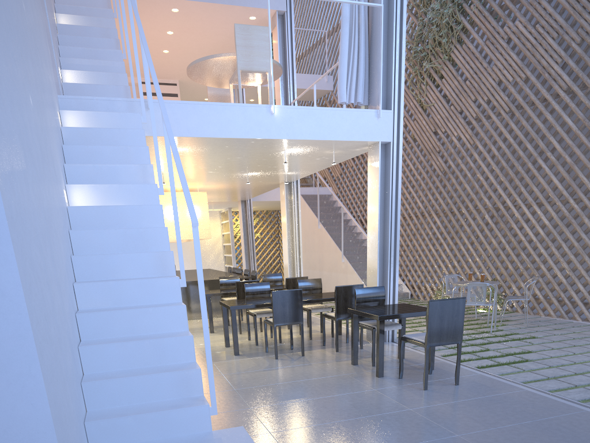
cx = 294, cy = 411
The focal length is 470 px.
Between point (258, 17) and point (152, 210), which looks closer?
point (152, 210)

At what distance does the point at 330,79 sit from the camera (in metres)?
6.23

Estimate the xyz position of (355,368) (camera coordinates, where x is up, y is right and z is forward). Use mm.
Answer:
(242, 339, 2643)

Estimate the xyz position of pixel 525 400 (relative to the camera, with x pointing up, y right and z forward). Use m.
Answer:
(0.05, 0.98, 2.02)

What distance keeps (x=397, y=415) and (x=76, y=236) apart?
4.67 ft

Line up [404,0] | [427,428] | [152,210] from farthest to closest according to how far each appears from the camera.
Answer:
[404,0] → [152,210] → [427,428]

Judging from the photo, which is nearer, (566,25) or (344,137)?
(344,137)

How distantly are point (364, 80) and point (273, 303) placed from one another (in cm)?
143

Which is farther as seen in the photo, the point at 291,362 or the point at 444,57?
the point at 444,57

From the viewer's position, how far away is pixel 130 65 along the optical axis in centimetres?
267

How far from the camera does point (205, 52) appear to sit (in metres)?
4.88

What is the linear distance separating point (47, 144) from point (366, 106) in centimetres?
211

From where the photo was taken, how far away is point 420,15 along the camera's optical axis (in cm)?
466

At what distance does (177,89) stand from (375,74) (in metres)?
3.92

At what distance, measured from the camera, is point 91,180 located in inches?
80.7

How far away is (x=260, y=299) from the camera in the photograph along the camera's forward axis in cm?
325

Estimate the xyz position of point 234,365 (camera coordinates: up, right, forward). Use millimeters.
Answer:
(281, -364, 2840)

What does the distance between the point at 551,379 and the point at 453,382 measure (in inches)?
18.4

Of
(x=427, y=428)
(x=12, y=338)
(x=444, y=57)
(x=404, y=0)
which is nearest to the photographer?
(x=12, y=338)

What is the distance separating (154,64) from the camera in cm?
514

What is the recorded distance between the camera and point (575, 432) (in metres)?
1.68

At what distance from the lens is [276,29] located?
4122 mm

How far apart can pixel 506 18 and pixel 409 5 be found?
1316mm
